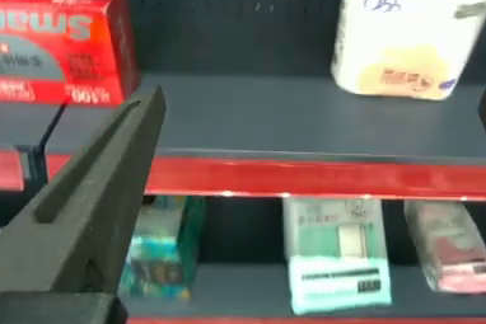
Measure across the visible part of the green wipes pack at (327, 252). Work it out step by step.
Real size ≈ 17.3 cm
Endpoints: (288, 257), (385, 246)
Size in pixels = √((385 - 288)² + (257 - 246)²) = 98 px
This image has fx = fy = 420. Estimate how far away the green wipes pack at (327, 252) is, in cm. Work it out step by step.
Distance from the camera = focal length × real size / size in pixels = 420 × 17.3 / 98 = 74.1 cm
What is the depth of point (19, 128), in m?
0.445
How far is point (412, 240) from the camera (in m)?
0.840
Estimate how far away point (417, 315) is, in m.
0.719
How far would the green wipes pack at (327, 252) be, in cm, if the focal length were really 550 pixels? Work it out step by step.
Distance from the camera = focal length × real size / size in pixels = 550 × 17.3 / 98 = 97.1 cm
